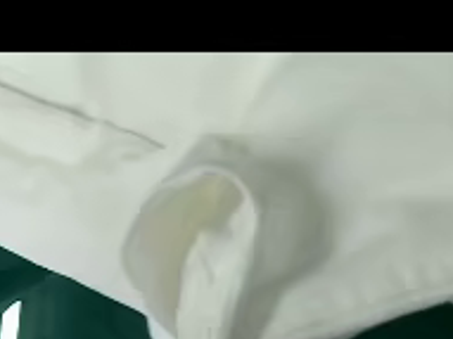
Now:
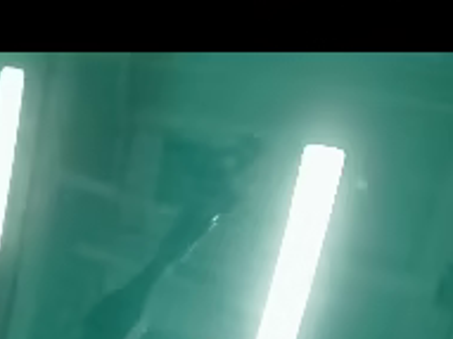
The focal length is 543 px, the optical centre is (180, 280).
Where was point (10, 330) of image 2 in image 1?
out of view
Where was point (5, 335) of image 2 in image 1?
out of view
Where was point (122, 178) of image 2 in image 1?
out of view
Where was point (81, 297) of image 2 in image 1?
out of view
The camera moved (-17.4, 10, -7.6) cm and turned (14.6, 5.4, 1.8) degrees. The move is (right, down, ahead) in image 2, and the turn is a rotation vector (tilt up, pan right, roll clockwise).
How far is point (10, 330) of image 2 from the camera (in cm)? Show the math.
Same point in image 1: out of view, so can't triangulate
Estimated depth ≈ 57.8 cm
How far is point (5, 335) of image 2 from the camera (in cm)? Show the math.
Same point in image 1: out of view, so can't triangulate
Estimated depth ≈ 58.4 cm
